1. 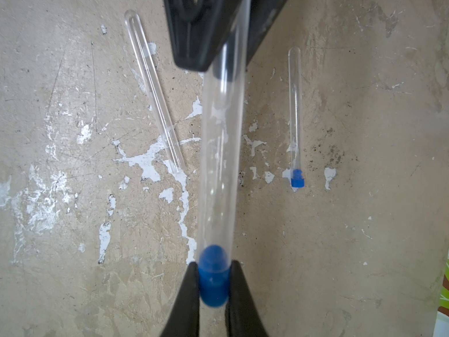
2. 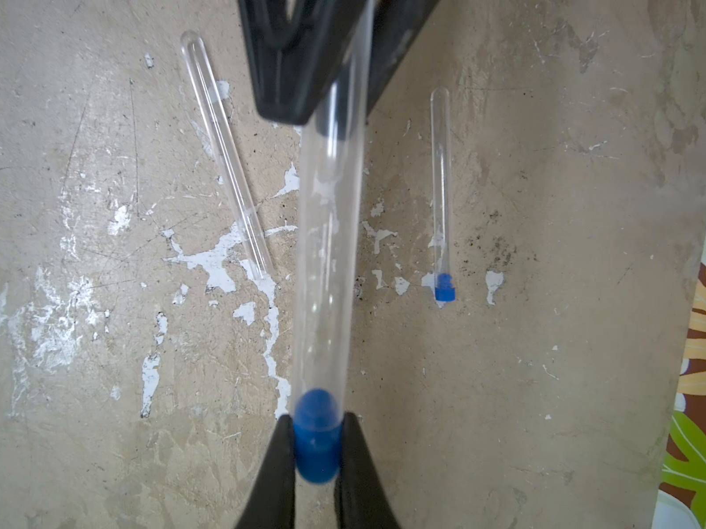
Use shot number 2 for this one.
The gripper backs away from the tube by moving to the right.
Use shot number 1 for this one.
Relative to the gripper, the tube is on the left.
